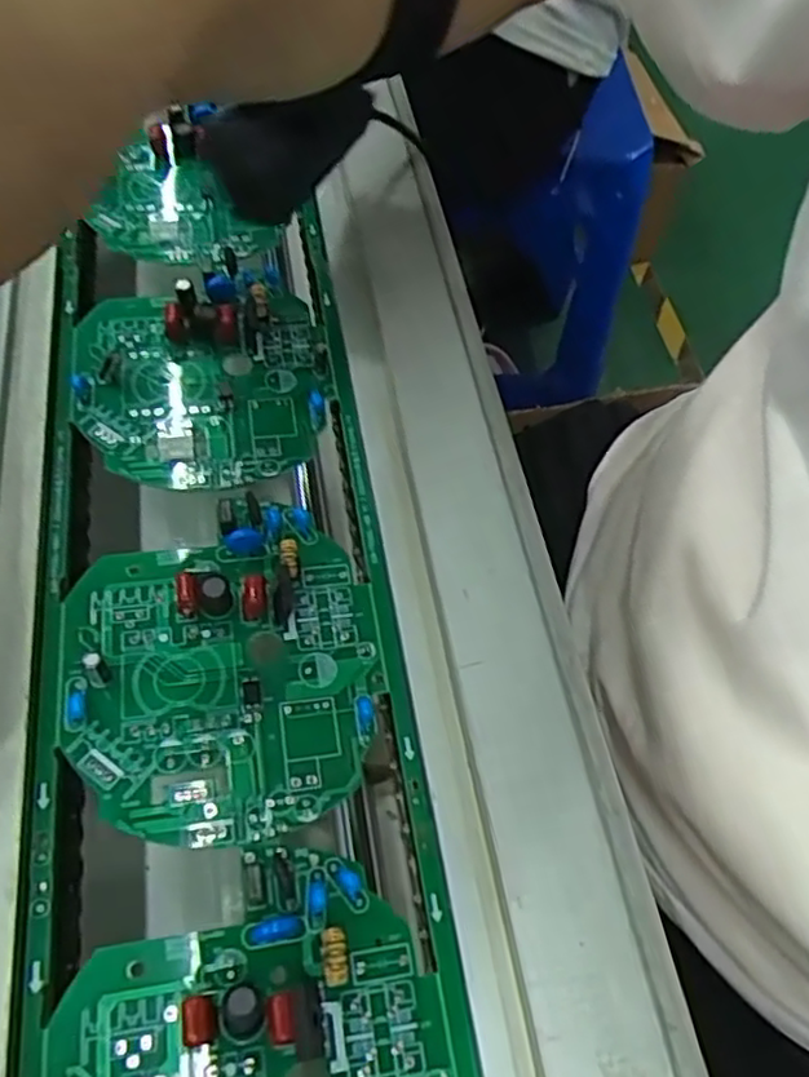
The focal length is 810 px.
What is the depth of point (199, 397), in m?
0.26
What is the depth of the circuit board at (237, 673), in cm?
21.7
